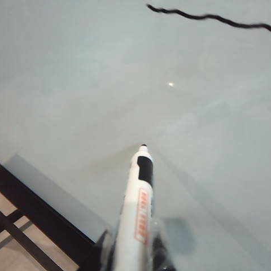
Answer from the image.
Of the spot at pixel 109,261 and the spot at pixel 73,256, the camera is farther from the spot at pixel 73,256.
The photo places the spot at pixel 25,169 at a depth of 47.0 centimetres.
As the crow flies, the spot at pixel 79,231 to the spot at pixel 69,205 is 4.5 centimetres.
As the crow flies, the spot at pixel 25,169 to the spot at pixel 109,261 is 43.2 centimetres.
